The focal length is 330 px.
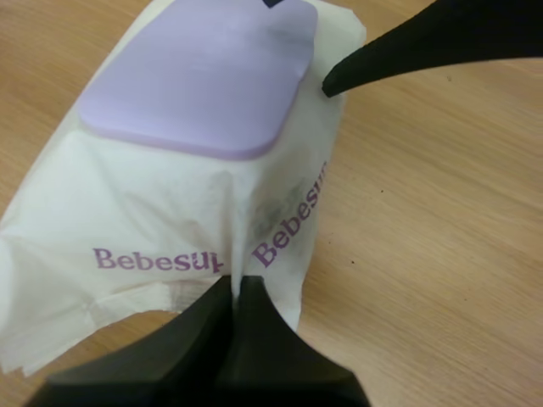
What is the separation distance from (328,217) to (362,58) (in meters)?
0.10

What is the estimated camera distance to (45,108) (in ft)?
0.66

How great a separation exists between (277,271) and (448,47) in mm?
93

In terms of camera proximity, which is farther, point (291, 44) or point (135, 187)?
point (291, 44)

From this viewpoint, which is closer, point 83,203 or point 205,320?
point 205,320

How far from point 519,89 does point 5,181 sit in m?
0.39

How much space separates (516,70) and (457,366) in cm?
27.1

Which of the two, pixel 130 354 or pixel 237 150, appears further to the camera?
pixel 237 150

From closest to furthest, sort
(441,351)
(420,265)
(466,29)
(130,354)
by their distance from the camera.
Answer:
(130,354) < (466,29) < (441,351) < (420,265)

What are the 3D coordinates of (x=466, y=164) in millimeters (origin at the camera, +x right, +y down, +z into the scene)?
(136, -27, 237)

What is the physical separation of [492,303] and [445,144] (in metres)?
0.12

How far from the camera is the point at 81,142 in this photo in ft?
0.34

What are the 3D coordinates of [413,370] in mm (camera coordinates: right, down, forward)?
(70, 86, 168)

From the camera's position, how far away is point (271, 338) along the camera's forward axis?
75 millimetres

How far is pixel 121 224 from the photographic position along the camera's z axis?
106mm

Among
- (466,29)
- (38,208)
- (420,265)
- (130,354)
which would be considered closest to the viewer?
(130,354)

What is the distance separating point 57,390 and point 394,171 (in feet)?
0.71

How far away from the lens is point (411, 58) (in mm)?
100

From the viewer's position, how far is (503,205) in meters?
0.23

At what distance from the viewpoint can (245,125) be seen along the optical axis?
0.10 metres

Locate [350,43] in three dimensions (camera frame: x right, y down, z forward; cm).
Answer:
(3.6, -7.9, 16.3)

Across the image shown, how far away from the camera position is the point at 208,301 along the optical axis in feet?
0.31

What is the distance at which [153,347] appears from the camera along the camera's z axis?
0.227ft
